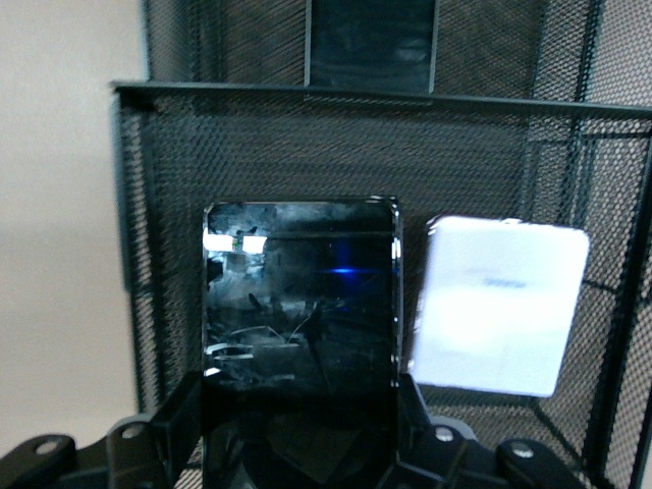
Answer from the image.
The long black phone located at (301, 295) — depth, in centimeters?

Around 14.4 centimeters

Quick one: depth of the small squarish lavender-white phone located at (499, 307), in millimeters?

Around 184 millimeters

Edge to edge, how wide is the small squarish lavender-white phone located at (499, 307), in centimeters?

Around 7.4 centimeters

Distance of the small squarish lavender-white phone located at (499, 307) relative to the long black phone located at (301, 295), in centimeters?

Around 9.9 centimeters

